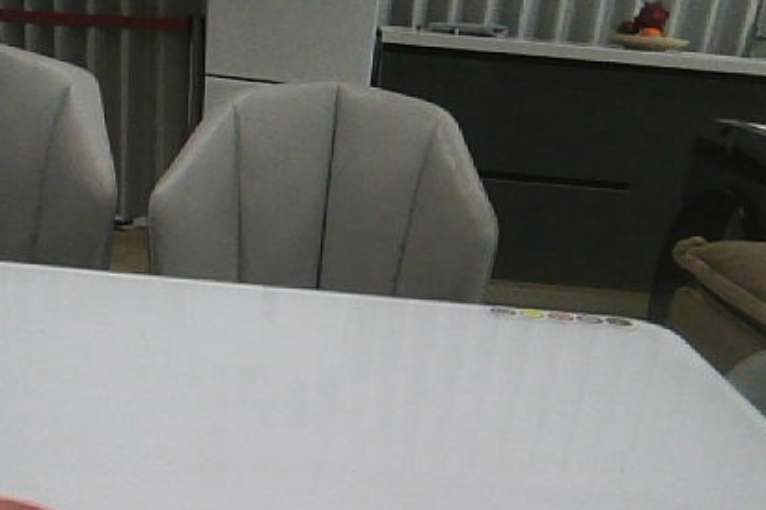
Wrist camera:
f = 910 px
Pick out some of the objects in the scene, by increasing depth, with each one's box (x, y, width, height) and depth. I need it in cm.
gray chair: [149, 82, 349, 220]; 127.6 cm
fruit plate: [611, 32, 79, 20]; 280.1 cm

